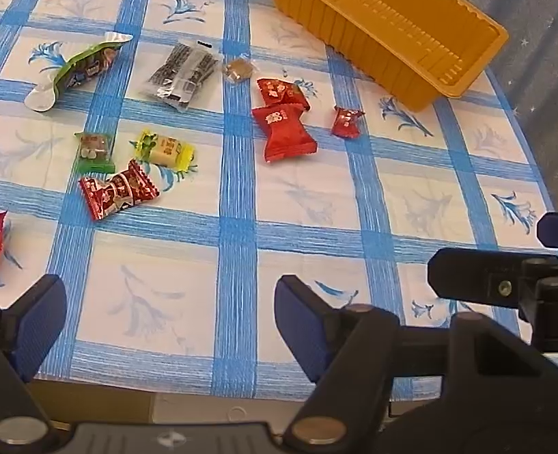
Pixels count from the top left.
**How far is it from the point at (119, 232) over to the point at (459, 364)?
a: 31.0 centimeters
b: 20.4 centimeters**
a

**In this picture, how far from the camera is the point at (108, 243)?
a: 17.7 centimeters
b: 48.9 centimeters
c: 34.9 centimeters
d: 24.9 centimeters**
c

**How far are the point at (300, 47) and the point at (108, 243) from each other?
a: 32.0 centimeters
b: 19.2 centimeters**
a

**camera to the point at (300, 47) distance pls
a: 9.9 centimeters
b: 54.1 centimeters
c: 17.4 centimeters
d: 30.7 centimeters**
b

**Roughly how far is the point at (149, 324) from the point at (252, 313) in the actual scene?
a: 3.4 centimeters
b: 7.2 centimeters**
b

**Looking at this photo, is the point at (459, 364) or the point at (149, 324) farther from where the picture was taken?
a: the point at (459, 364)
b: the point at (149, 324)**
b

**What depth would a depth sensor at the camera report for the point at (399, 7)?
a: 63.4 centimeters
b: 292.7 centimeters
c: 628.6 centimeters
d: 136.3 centimeters**
a

